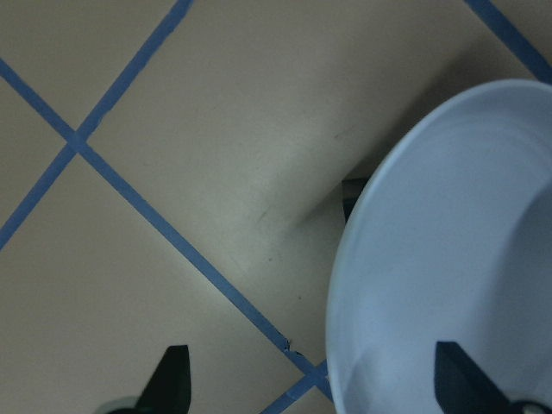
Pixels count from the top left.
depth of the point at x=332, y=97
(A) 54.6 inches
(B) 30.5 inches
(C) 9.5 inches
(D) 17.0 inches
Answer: C
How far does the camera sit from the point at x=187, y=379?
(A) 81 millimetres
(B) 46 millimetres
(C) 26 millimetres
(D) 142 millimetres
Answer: D
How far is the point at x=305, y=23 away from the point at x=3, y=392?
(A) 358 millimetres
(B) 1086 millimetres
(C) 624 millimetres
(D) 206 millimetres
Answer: A
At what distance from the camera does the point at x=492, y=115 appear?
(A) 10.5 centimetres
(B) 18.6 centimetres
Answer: B
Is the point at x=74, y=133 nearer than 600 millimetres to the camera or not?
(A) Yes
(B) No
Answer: A
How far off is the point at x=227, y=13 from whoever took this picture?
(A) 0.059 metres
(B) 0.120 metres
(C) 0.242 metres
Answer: C
